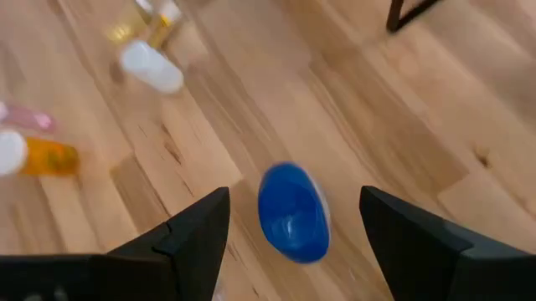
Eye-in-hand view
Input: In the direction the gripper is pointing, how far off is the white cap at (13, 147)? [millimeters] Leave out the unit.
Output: 150
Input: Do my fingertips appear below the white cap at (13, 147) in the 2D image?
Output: yes
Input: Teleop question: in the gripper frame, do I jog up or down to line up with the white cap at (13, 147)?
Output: down
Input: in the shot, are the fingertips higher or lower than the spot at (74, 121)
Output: lower
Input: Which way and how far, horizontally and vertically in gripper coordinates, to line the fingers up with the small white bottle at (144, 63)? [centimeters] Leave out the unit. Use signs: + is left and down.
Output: [+13, -4]
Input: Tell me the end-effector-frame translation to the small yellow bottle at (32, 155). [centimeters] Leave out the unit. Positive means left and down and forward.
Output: [+26, +5, +16]
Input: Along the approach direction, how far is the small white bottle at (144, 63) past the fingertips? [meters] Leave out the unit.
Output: 0.17
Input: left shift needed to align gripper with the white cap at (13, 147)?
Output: yes
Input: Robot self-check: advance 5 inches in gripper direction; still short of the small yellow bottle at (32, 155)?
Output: yes
